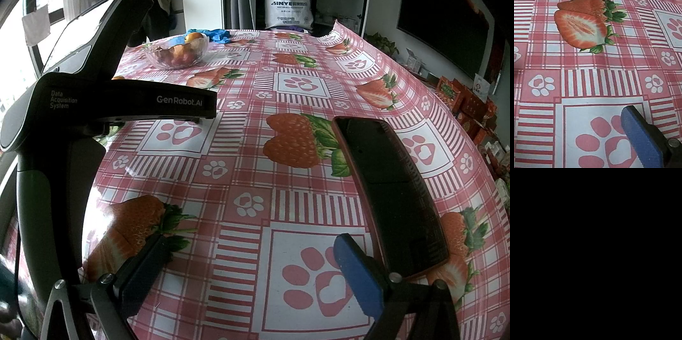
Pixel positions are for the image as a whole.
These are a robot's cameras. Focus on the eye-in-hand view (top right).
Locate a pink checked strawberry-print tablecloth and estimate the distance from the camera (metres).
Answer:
(604, 40), 0.155 metres

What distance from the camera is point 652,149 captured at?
0.079 m

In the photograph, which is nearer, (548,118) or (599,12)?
(548,118)

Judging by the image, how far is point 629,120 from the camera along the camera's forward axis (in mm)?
108

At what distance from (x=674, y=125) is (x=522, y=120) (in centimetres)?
12.1

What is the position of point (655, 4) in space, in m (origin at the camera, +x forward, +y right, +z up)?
(0.214, 0.088, 0.106)

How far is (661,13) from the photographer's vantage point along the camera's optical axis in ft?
0.676

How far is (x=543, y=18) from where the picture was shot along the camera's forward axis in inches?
6.03

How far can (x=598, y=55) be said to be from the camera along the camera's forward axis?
0.477 feet

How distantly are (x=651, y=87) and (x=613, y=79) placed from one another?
3.6 centimetres

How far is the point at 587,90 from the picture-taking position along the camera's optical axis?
0.418 ft

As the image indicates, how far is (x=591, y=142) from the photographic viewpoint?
0.110 metres

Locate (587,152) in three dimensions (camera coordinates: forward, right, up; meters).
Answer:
(0.107, -0.005, -0.045)

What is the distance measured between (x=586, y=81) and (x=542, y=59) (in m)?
0.040

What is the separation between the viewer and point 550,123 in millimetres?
110

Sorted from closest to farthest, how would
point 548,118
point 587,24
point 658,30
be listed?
point 548,118 → point 587,24 → point 658,30

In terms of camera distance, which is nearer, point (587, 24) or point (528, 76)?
point (528, 76)

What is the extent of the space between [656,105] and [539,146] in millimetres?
96
